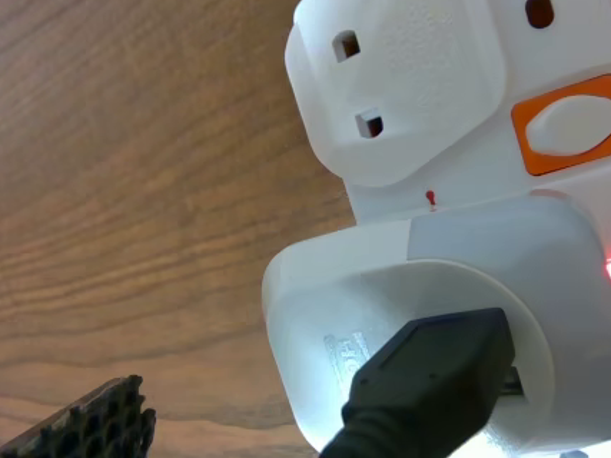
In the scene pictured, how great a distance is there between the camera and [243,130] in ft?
0.519

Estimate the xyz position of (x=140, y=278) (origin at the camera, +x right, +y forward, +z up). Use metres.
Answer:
(-0.068, 0.201, -0.021)

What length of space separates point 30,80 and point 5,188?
0.194ft

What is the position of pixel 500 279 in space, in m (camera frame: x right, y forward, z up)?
(0.029, 0.067, -0.008)

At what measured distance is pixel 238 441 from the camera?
19.1 cm

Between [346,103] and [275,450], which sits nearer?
[346,103]

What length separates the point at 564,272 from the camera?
0.066 metres

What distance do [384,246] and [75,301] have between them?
19.6 centimetres

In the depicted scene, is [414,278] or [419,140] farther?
[419,140]

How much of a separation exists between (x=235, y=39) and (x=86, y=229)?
0.114 meters

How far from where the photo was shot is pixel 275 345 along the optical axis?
0.094 meters

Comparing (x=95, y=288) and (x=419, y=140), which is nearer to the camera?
(x=419, y=140)

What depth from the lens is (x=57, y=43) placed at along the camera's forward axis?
19.9 centimetres

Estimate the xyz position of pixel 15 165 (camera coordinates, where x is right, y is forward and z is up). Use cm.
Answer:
(-13.5, 23.3, 3.0)

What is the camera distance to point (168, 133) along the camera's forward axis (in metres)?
0.177

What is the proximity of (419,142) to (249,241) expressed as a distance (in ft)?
0.276

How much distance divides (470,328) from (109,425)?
0.069 m

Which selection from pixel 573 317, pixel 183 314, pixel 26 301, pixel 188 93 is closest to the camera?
pixel 573 317

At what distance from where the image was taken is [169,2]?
16.4cm

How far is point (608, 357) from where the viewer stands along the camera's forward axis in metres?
0.064

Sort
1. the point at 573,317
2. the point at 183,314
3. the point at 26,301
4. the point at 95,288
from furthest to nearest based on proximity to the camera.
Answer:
the point at 26,301
the point at 95,288
the point at 183,314
the point at 573,317

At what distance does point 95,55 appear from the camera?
189mm

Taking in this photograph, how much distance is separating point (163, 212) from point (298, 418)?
115mm
